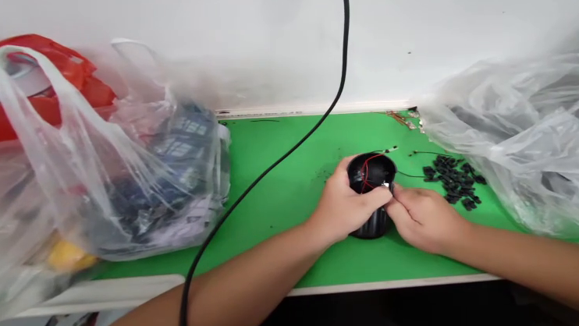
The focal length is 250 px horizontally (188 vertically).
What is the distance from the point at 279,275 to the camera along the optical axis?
0.887 ft

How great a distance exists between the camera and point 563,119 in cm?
19.9

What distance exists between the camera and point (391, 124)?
1.423ft

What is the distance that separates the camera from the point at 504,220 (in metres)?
0.282

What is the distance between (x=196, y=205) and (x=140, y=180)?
0.081m

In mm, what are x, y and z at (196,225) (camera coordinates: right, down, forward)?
(-103, 95, 355)

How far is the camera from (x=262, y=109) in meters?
0.512

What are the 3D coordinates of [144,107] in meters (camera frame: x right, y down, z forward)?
(-0.175, -0.096, 0.360)

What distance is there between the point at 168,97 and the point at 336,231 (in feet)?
0.973

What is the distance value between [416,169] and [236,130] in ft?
1.140

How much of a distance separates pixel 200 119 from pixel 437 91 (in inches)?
16.86

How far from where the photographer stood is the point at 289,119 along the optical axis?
49.1 cm

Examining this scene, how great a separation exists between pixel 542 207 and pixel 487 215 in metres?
0.066

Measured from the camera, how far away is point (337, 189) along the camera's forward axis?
30.0 centimetres

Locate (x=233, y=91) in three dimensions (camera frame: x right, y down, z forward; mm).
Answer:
(-100, -180, 487)

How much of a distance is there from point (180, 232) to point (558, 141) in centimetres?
45.3

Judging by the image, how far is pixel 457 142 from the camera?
265 mm

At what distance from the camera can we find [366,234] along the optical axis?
0.310 metres
